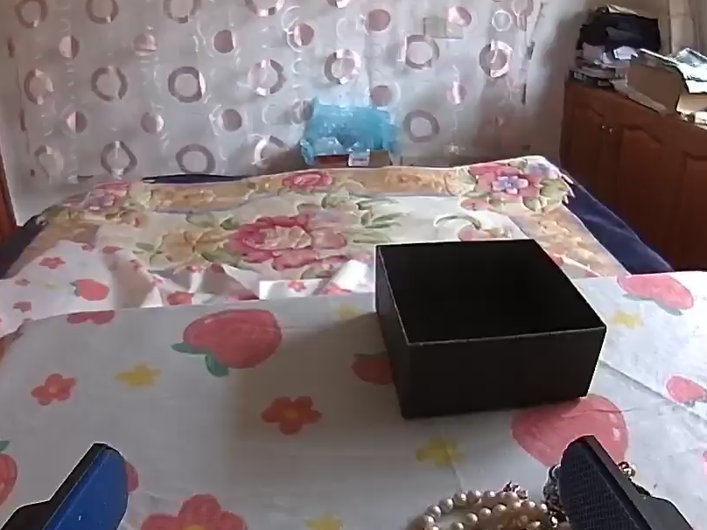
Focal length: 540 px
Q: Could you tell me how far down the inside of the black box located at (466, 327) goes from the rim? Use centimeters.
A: Roughly 5.3 centimeters.
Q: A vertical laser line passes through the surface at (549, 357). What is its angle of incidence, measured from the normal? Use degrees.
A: Roughly 90 degrees.
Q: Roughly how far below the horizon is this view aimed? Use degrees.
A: Roughly 28 degrees.
